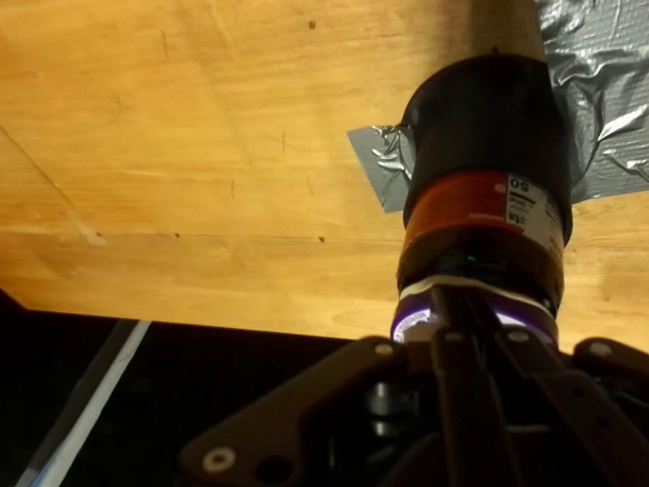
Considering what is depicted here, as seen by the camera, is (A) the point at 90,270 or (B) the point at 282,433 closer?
(B) the point at 282,433

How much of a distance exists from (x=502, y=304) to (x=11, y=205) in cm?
46.5

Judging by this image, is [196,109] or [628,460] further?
[196,109]

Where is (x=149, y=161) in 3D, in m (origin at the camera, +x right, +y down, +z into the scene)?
(-0.126, -0.060, 0.372)

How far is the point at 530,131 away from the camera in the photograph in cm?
22.4

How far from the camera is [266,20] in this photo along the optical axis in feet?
0.85

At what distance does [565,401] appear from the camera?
3.60 inches

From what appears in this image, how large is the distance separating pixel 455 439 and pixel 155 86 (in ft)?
0.97

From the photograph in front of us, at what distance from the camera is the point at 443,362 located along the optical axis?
109 mm

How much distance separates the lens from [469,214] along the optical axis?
19.6 cm

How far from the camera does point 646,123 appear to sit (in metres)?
0.24

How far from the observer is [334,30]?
253 mm

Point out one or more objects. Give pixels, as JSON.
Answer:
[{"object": "pale elastic", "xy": [421, 284]}]

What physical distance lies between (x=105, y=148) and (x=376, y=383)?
0.33m

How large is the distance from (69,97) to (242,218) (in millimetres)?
139

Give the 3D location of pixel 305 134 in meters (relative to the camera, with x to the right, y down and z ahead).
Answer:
(-0.012, -0.068, 0.312)

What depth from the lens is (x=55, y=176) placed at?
421 millimetres
